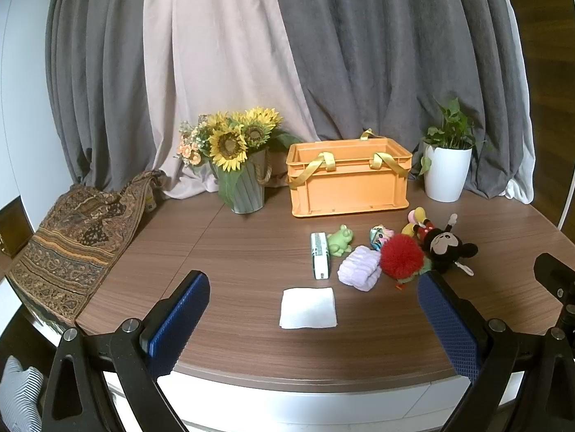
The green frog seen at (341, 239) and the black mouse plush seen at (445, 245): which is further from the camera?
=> The green frog
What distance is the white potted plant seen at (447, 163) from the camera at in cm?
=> 56.7 cm
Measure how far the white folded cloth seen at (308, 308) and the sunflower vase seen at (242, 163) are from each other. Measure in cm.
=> 33.0 cm
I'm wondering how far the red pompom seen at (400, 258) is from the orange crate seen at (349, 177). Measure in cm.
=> 24.7 cm
